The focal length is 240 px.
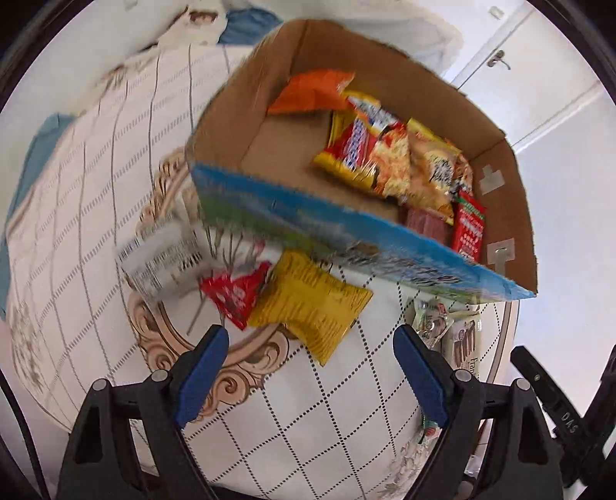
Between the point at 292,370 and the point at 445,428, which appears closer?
the point at 445,428

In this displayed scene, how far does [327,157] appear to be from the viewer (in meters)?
0.210

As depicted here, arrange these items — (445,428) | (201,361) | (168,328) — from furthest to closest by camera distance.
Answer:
(168,328) → (201,361) → (445,428)

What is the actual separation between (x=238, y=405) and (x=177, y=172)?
22.6cm

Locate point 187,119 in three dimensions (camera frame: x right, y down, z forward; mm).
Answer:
(-137, -156, 199)

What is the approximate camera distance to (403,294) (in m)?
0.237

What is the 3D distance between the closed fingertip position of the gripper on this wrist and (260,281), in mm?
80

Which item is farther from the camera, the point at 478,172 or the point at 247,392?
the point at 478,172

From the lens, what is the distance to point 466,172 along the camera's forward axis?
0.831 ft

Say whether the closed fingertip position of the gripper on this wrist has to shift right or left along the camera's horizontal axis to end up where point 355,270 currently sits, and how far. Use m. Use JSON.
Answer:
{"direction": "right", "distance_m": 0.040}

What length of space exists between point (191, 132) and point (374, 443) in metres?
0.394

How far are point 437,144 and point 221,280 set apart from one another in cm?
29.6

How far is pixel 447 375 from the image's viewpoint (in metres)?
0.070

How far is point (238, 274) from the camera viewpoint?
19.0cm

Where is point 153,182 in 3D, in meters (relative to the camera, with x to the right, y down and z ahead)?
(-0.154, -0.076, 0.181)

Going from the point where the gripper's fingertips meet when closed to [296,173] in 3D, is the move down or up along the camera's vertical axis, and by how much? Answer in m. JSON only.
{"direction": "up", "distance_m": 0.119}

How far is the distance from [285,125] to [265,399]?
0.903 feet

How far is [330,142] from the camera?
0.227 m

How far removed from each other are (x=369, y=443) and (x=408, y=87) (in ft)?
1.341

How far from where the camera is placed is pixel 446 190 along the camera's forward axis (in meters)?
0.243

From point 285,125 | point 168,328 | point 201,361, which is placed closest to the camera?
point 201,361

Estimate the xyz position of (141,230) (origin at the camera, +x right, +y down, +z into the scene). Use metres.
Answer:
(-0.152, -0.027, 0.169)

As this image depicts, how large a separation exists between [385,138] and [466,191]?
13.4cm

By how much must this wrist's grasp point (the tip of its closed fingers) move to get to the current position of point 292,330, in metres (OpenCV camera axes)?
(-0.017, 0.027, 0.068)

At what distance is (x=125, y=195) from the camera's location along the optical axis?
170mm

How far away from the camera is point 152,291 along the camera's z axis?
15.9 cm

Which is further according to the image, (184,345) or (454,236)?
(454,236)
